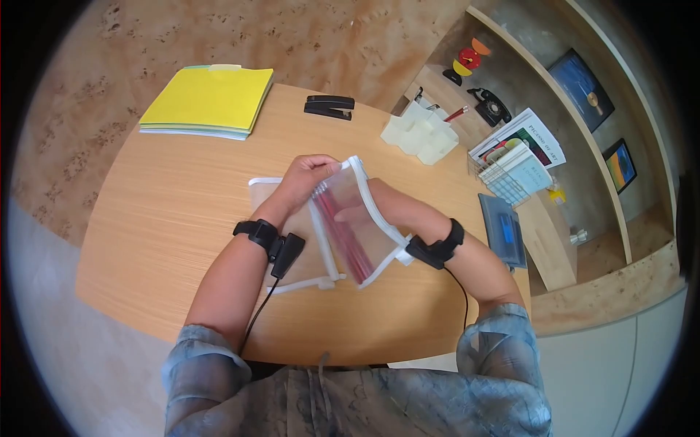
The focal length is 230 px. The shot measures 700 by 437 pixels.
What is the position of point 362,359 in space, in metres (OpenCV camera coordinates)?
(0.018, 0.230, 0.340)

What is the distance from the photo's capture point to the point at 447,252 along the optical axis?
12.09 inches

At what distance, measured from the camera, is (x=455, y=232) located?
29.7 centimetres

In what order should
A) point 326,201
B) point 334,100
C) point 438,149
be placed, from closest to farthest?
point 326,201 < point 334,100 < point 438,149

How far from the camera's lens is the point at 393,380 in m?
0.248

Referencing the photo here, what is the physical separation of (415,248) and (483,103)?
0.986 meters

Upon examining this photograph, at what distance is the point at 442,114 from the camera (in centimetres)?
49.3

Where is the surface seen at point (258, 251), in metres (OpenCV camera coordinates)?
(-0.129, 0.034, 0.290)

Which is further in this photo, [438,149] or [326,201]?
[438,149]

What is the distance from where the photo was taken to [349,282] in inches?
14.31

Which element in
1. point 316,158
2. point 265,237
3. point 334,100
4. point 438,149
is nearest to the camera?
point 265,237

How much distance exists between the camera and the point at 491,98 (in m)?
0.856

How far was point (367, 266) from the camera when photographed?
381mm

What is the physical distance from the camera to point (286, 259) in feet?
1.065

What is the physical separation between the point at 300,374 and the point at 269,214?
0.231m

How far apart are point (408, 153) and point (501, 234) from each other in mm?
363

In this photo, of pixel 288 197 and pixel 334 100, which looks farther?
pixel 334 100

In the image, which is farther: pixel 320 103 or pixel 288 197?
pixel 320 103

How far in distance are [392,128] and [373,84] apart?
0.880 metres

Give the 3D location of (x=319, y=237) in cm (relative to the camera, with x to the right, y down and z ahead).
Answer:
(-5.5, 1.8, 38.2)

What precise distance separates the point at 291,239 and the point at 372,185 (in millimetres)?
147

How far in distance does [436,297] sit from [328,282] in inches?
9.06

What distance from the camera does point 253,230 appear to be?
0.952 ft
